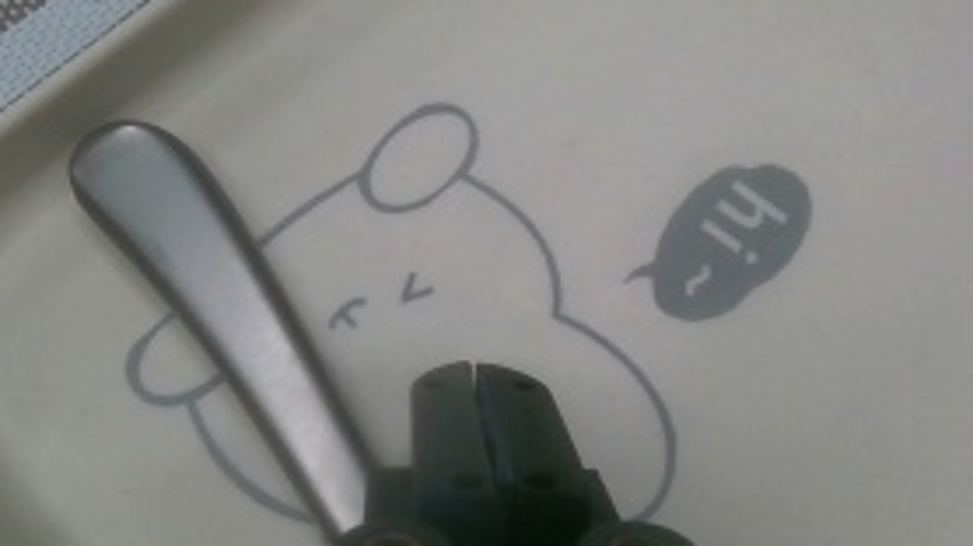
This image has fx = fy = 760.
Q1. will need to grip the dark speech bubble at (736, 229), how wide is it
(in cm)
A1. Roughly 1.8 cm.

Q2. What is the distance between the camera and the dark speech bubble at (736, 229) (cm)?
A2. Roughly 12.1 cm.

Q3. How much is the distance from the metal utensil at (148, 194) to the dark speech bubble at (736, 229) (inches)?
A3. Roughly 3.7 in.

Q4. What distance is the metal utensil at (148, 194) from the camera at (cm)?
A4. Roughly 11.7 cm.

